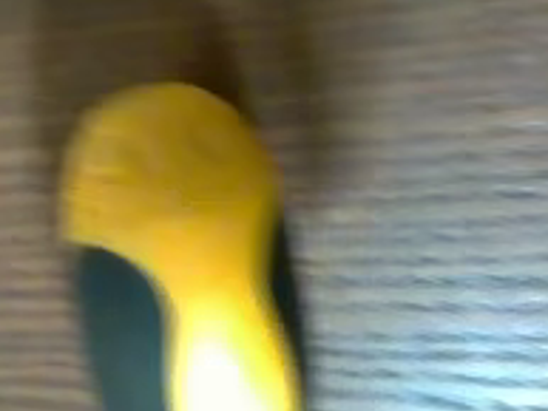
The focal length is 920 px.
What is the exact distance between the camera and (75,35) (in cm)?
12.7

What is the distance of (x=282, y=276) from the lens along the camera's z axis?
0.371 ft

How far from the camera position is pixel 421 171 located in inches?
5.35

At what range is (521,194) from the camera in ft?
0.451

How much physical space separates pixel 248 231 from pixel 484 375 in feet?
0.182

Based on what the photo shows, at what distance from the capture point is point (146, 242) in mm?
106

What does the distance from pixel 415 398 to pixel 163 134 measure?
6.4 centimetres

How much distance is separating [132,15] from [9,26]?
0.017 meters

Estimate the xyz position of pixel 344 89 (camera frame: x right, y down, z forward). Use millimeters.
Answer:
(9, -16, 132)

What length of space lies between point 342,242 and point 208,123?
3.7 centimetres

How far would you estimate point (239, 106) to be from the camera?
132mm

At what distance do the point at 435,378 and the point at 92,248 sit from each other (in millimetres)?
62

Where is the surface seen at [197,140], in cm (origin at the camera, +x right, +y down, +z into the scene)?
(-0.9, -0.8, 10.8)

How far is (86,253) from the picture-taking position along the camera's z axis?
0.111 m

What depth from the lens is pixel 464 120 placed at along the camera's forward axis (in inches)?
5.28

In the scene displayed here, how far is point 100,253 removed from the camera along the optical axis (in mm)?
109

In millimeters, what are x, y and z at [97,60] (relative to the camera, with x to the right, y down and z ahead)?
(-25, -20, 129)
